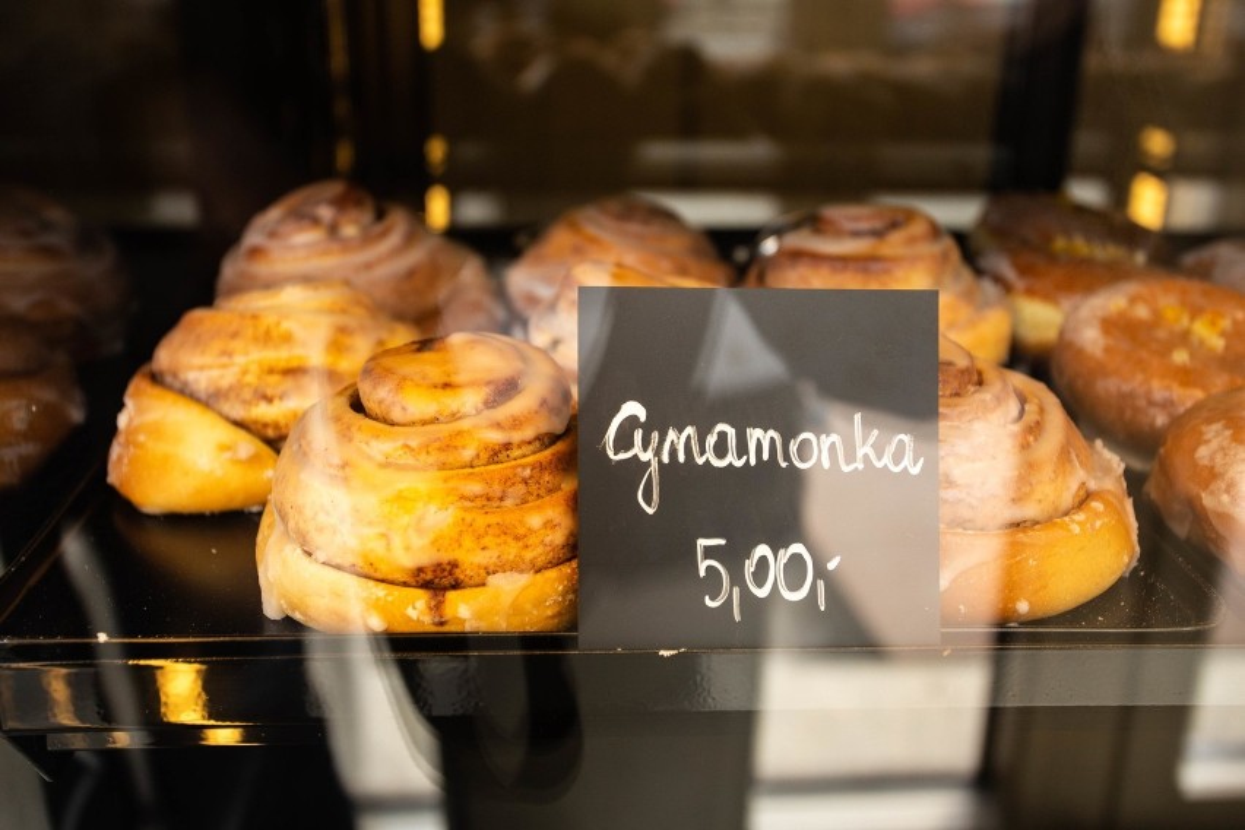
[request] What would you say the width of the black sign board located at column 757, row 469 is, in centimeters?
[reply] 9.8 centimeters.
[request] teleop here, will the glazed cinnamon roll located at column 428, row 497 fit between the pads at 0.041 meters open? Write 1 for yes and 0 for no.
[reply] 0
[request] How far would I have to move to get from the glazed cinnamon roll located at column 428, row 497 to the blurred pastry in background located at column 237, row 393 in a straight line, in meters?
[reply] 0.121 meters.
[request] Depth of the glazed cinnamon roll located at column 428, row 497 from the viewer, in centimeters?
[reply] 46.8 centimeters.
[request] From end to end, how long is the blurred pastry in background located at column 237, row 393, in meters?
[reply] 0.102 meters.
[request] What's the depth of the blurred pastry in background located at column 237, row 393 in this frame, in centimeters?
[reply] 56.0 centimeters.
